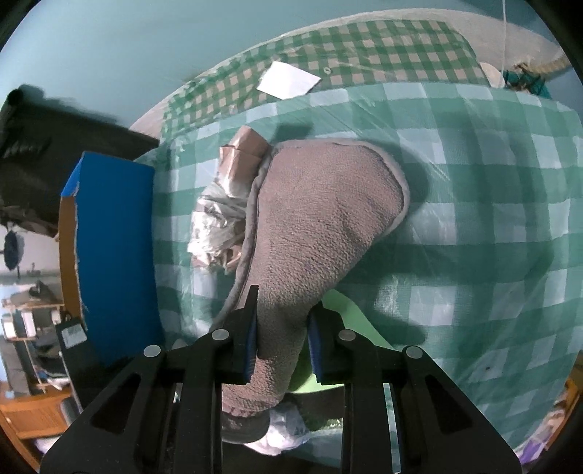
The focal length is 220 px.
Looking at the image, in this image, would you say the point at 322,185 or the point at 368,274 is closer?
the point at 322,185

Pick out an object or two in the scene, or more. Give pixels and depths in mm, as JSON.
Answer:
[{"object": "brown fleece blanket", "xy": [320, 226], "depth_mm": 110}]

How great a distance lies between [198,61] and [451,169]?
0.845 meters

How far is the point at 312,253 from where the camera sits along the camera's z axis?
4.21 inches

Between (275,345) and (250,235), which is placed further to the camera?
(250,235)

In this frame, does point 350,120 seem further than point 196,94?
No

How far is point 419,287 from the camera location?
134mm

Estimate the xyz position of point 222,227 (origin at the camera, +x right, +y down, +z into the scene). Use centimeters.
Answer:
(-4.1, -0.6, 15.2)

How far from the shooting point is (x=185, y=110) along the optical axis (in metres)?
0.740

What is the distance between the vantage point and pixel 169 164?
25.3cm

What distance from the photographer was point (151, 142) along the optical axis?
104.5 centimetres

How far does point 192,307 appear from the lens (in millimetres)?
228

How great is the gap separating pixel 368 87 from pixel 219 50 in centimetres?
69.9

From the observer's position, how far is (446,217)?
12.7 cm

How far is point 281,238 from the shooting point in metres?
0.118

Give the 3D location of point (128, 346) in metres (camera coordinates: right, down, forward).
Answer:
(-0.189, 0.135, 0.203)

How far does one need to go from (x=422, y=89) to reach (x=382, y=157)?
0.097m

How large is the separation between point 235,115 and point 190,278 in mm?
182
